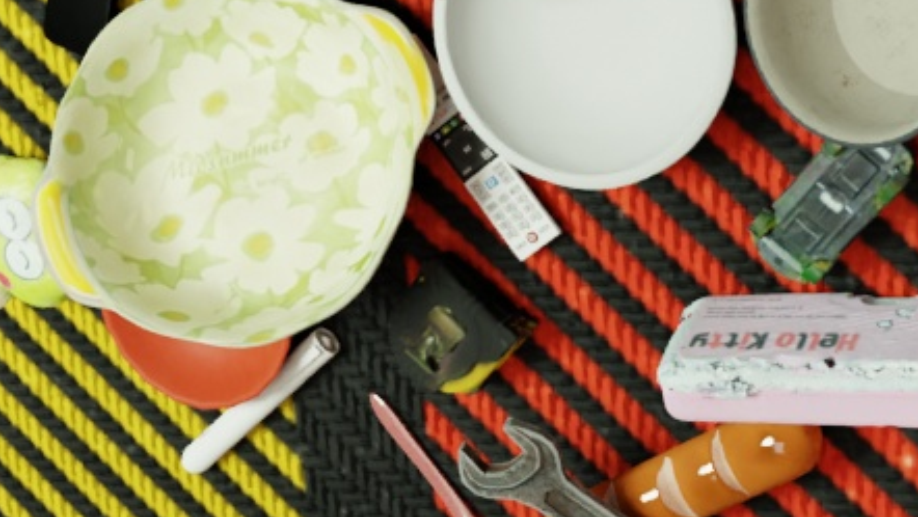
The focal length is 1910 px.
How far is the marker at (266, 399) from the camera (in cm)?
106.6
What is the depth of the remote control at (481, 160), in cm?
96.1
